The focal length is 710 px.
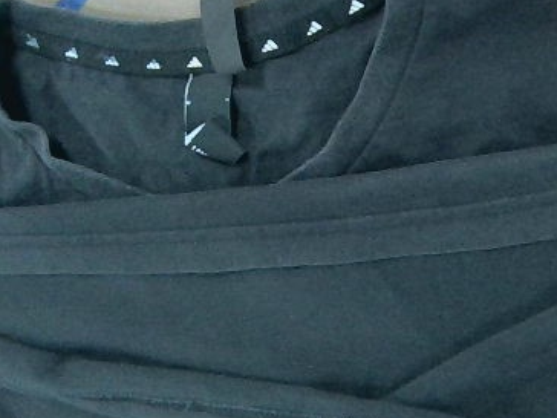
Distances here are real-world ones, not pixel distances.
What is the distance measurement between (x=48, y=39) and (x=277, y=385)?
0.187 m

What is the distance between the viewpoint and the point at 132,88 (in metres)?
0.320

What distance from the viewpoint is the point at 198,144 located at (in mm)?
314

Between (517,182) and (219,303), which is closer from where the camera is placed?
(517,182)

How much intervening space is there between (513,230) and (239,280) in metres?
0.120

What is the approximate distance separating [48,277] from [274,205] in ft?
0.383

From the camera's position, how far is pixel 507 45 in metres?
0.267

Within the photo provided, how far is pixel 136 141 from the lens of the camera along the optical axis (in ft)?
1.069

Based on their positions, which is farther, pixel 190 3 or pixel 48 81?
pixel 48 81

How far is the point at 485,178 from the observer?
27.2 cm

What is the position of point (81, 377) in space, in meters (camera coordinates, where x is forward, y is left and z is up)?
(0.329, 0.089, -0.077)

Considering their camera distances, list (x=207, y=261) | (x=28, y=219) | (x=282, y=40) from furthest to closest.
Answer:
(x=28, y=219), (x=207, y=261), (x=282, y=40)

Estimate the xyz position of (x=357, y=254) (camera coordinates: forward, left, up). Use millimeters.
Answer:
(295, -33, -19)

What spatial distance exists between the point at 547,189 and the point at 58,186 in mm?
218

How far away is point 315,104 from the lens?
0.967ft

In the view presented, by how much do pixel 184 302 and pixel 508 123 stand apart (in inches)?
6.32

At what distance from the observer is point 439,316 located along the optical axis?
291 mm

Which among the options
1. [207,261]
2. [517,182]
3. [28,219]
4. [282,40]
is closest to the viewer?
[517,182]

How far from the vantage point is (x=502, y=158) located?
0.884 ft

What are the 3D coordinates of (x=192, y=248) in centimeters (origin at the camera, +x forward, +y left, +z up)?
(31.7, 3.8, -1.8)

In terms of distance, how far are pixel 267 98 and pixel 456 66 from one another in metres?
0.079

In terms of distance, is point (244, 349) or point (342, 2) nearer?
point (342, 2)

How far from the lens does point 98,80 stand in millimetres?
324
